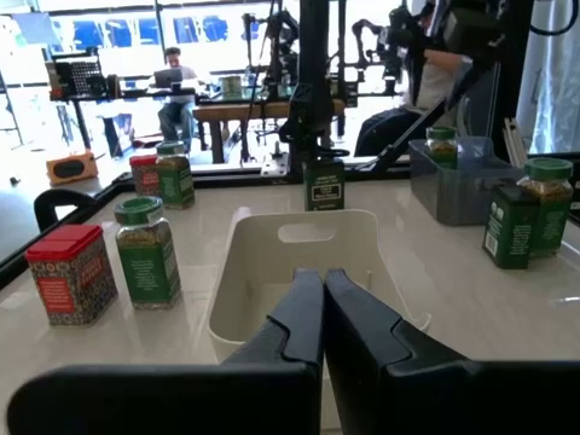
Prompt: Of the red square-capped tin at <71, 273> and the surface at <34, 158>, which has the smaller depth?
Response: The red square-capped tin at <71, 273>.

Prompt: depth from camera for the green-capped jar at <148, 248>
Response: ~374 millimeters.

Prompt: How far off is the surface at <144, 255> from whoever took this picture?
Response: ~377 millimeters.

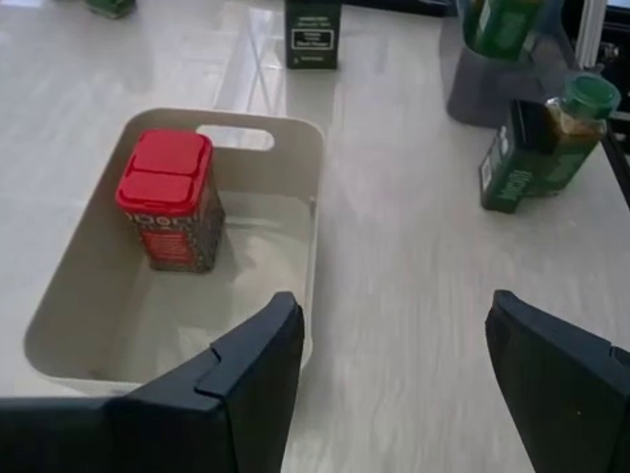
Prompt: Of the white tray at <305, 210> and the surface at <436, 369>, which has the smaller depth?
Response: The surface at <436, 369>.

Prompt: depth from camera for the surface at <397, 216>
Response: ~377 millimeters.

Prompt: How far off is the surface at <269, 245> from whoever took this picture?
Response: ~352 millimeters.

